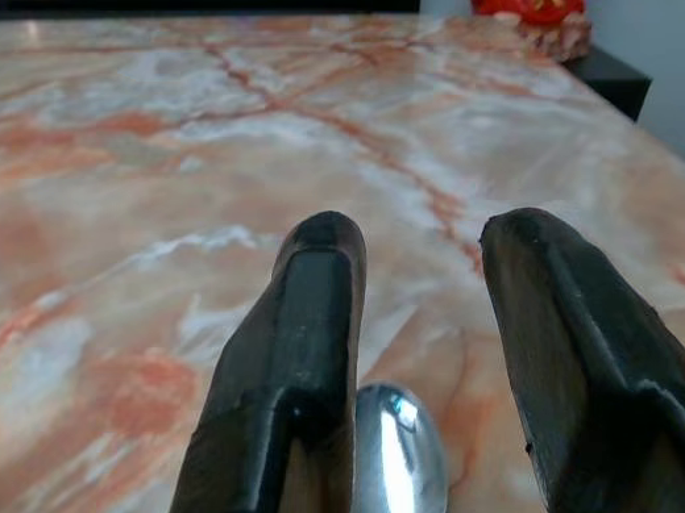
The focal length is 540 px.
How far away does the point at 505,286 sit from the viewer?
94 millimetres

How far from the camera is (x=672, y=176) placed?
367 mm

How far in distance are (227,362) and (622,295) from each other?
0.052 meters

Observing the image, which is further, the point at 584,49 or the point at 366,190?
the point at 584,49

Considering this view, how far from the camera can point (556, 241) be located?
80 mm

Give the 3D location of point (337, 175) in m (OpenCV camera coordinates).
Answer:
(-0.003, -0.055, 0.362)

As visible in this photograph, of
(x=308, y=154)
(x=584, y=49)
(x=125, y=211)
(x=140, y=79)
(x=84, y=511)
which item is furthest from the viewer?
(x=584, y=49)

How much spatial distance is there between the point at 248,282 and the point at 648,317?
0.224 metres

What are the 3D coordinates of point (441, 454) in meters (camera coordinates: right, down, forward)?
(0.033, 0.067, 0.181)

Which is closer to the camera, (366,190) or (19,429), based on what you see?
(19,429)

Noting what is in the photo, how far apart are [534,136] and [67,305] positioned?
0.348 meters

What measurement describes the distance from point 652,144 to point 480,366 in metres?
0.289

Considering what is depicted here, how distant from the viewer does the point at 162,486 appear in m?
0.190

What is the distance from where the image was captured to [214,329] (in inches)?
9.77

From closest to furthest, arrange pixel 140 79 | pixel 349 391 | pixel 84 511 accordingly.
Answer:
pixel 349 391, pixel 84 511, pixel 140 79

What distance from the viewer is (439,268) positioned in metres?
0.282

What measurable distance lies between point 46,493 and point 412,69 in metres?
0.489

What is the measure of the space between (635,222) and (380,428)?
23.1 cm

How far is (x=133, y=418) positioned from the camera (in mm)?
212

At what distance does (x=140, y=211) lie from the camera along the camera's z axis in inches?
12.88

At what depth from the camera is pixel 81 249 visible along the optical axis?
0.296 m

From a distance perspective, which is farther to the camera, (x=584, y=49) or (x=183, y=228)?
(x=584, y=49)

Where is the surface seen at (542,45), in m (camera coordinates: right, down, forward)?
(0.409, -0.433, 1.069)
